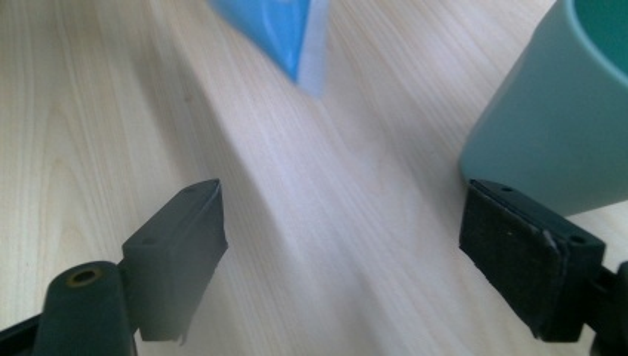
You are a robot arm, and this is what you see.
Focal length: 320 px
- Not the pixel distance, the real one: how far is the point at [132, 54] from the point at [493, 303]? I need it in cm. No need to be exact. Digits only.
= 28
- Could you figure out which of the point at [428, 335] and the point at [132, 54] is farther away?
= point at [132, 54]
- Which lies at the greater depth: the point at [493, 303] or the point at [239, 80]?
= point at [239, 80]
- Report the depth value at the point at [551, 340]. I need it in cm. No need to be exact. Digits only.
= 7
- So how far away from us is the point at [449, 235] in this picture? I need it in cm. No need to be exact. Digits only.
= 18
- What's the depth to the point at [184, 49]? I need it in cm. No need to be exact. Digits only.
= 23
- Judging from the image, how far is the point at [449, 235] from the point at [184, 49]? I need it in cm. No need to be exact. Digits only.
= 22
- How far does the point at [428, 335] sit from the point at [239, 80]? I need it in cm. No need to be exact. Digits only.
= 19
